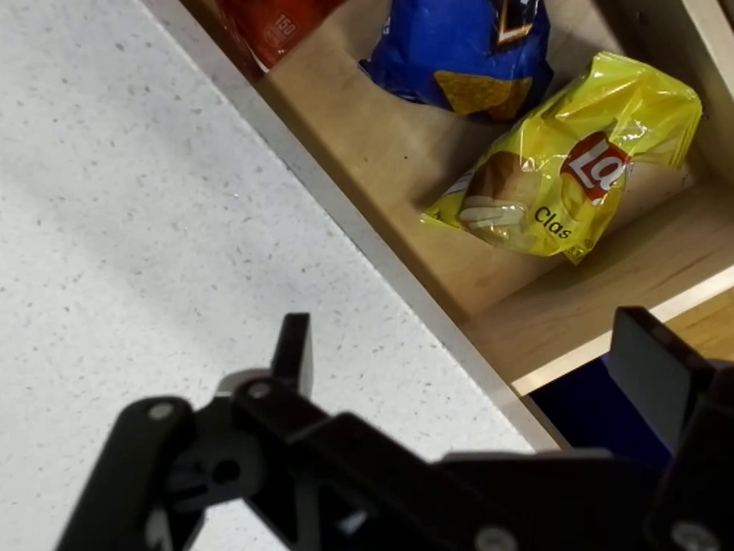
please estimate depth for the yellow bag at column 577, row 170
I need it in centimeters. Approx. 31.2 centimeters.
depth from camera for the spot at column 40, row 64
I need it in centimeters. Approx. 20.8 centimeters.
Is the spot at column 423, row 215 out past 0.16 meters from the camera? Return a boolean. True
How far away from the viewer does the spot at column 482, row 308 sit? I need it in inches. Approx. 16.6 inches.
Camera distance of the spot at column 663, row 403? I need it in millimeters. Approx. 136 millimeters.
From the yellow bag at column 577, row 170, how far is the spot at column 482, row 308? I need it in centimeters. Approx. 14.0 centimeters.
